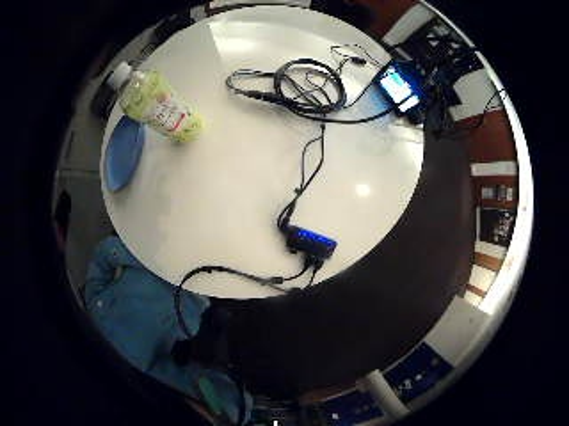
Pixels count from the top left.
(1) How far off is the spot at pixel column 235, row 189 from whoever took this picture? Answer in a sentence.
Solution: In this image, the depth of the spot at pixel column 235, row 189 is roughly 22.9 centimetres.
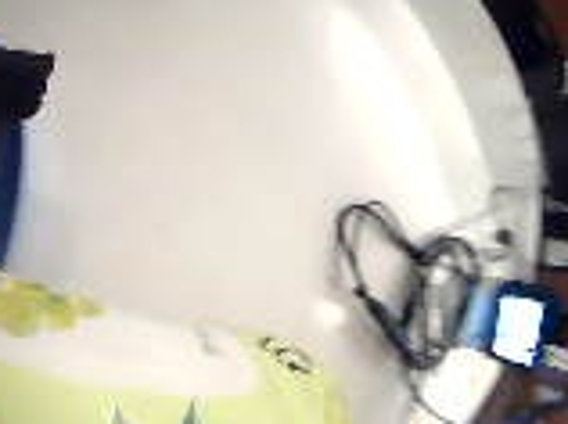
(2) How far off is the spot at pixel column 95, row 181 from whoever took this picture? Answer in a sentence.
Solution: In this image, the depth of the spot at pixel column 95, row 181 is roughly 14.9 centimetres.
